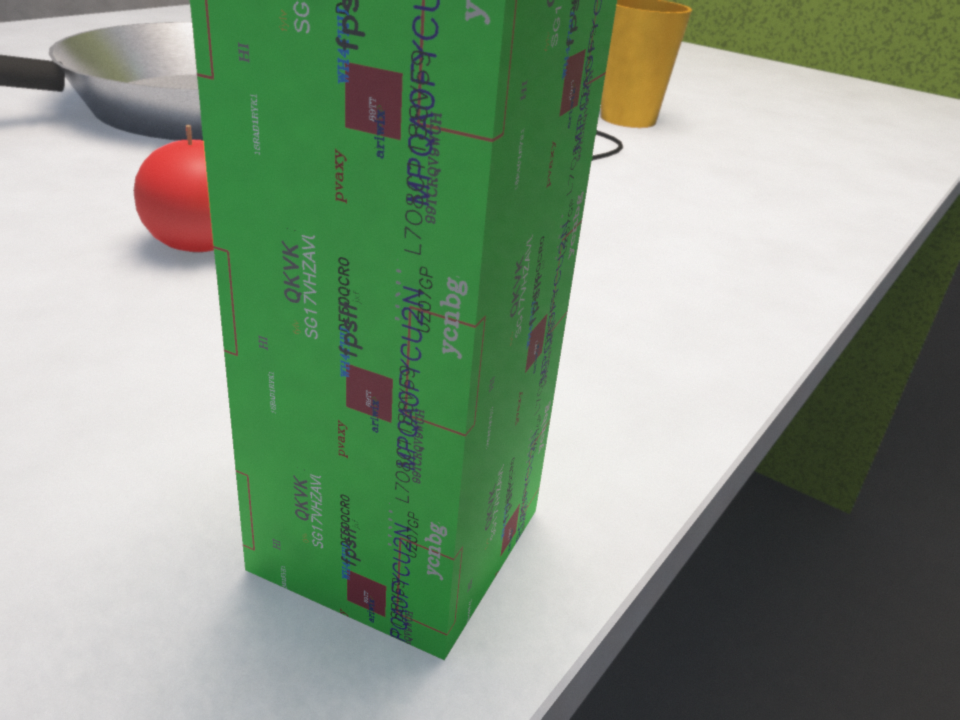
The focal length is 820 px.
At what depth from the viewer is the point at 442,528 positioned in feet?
0.722

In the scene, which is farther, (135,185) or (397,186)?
(135,185)

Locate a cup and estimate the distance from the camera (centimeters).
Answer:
[641,60], 71.5 centimeters

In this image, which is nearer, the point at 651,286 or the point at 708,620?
the point at 651,286

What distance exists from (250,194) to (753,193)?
1.687 feet

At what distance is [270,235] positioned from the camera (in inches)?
7.81

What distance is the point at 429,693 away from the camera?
23.7 cm

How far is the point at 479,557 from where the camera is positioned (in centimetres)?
24.9

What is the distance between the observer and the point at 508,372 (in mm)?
220

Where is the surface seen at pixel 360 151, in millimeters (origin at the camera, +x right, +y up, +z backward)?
(-26, 45, -177)

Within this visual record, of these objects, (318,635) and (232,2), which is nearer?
(232,2)

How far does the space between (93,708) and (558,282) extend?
0.175 meters

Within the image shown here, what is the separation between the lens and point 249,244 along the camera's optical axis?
0.664 feet

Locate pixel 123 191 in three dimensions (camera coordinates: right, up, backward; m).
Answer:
(-0.230, 0.109, -0.530)

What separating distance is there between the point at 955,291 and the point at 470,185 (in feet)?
7.119

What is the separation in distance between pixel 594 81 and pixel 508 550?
0.509 feet

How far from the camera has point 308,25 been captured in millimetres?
168

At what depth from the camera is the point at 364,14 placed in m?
0.162
